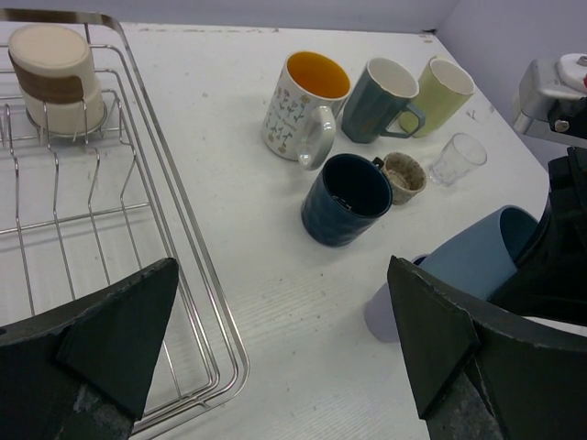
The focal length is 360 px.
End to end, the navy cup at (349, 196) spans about 13.1 cm.
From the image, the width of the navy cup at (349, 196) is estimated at 8.1 cm.
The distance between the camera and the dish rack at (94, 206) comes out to 38.0 cm.
